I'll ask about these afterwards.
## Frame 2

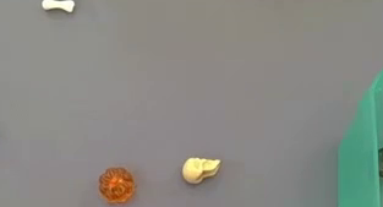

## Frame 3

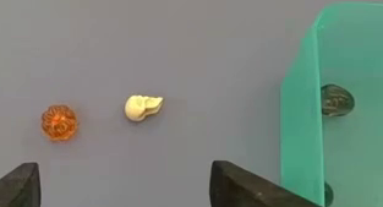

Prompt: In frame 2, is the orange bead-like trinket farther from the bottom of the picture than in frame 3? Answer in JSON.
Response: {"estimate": "no"}

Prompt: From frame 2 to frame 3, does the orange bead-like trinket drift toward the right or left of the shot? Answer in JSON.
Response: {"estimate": "left"}

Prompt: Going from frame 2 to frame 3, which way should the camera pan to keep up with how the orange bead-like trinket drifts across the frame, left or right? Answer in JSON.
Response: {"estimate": "left"}

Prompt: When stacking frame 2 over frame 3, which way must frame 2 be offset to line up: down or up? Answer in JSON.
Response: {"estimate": "up"}

